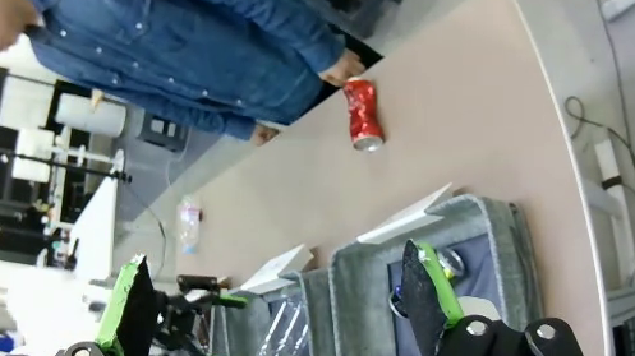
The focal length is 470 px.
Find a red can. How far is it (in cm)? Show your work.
Position in the image: (362, 95)
Edge pixels: (356, 78), (370, 151)
Apparent span = sqrt((370 - 356)**2 + (151 - 78)**2) = 74 px
Physical span ~ 13.3 cm
Distance = focal length * physical span / apparent span = 470 * 13.3 / 74 = 84.5 cm
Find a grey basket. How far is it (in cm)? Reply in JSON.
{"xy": [358, 268], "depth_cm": 71.1}
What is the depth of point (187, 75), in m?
0.93
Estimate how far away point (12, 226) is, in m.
5.76
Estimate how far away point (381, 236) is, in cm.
63.0
